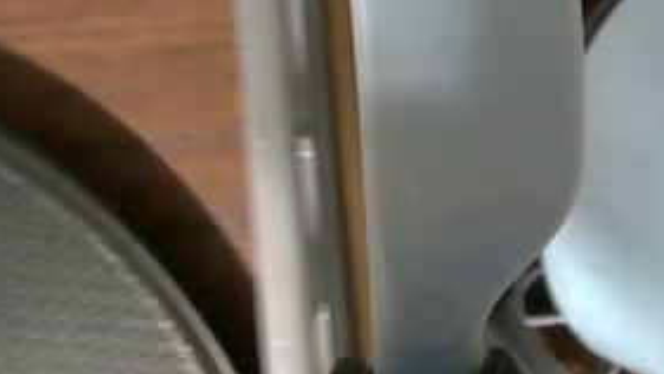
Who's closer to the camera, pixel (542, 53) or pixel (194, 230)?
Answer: pixel (542, 53)
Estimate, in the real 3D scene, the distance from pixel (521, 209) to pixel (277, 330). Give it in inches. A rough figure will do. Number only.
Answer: 3
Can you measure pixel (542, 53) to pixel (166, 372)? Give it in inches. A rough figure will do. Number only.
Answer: 8
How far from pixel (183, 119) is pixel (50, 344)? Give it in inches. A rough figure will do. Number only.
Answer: 3
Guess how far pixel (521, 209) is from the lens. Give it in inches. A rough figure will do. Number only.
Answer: 4
